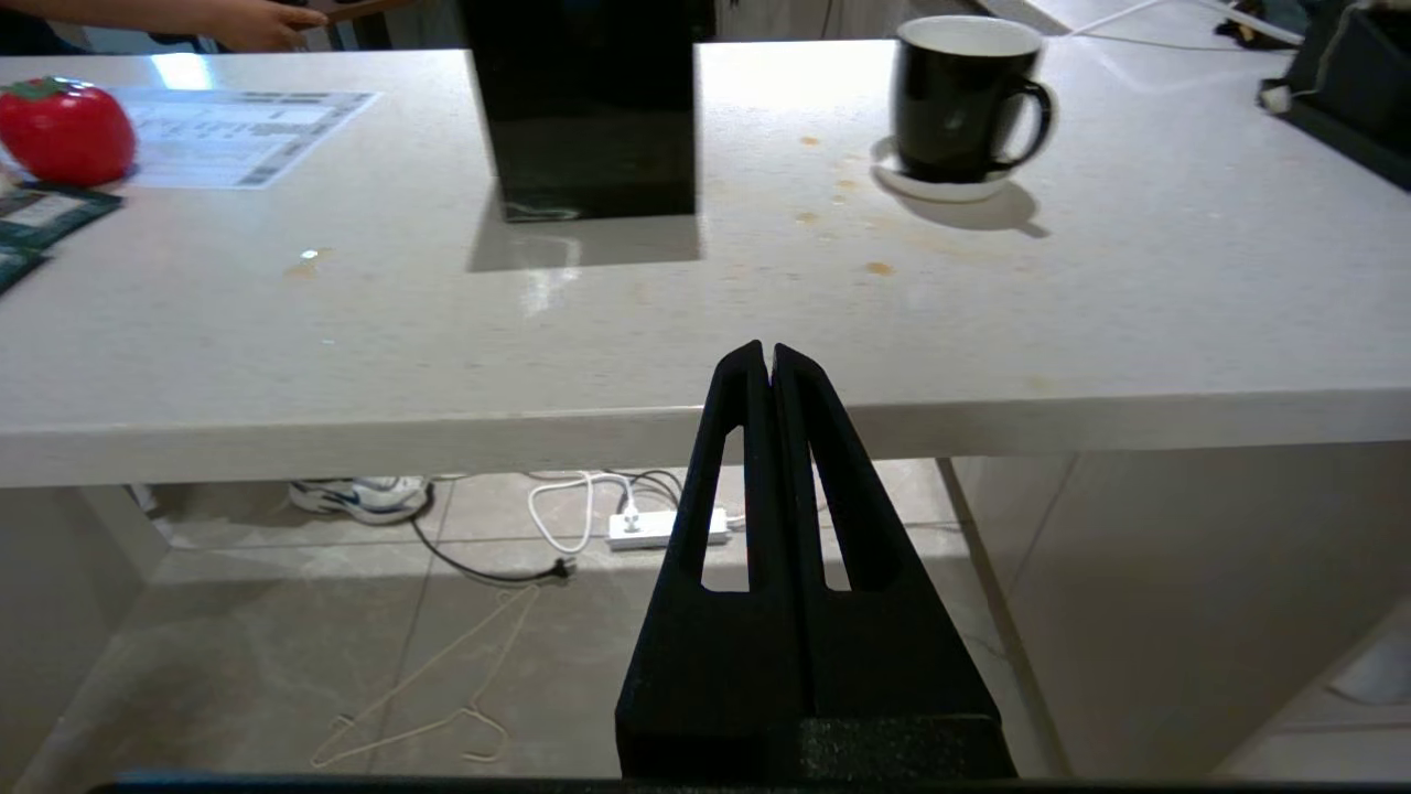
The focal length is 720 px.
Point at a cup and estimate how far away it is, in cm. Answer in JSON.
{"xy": [967, 56], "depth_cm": 43.6}
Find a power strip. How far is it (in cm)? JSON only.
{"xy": [648, 536], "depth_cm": 134.8}
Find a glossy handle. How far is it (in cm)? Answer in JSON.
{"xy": [1031, 89], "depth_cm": 44.3}
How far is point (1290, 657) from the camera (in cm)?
57.9
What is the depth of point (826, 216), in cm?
49.2
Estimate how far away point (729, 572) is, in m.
1.270
